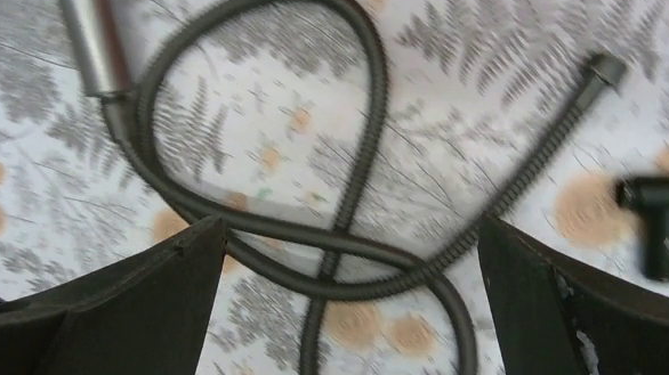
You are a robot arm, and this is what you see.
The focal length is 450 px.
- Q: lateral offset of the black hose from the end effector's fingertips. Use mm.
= 166 left
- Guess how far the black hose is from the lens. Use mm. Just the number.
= 327
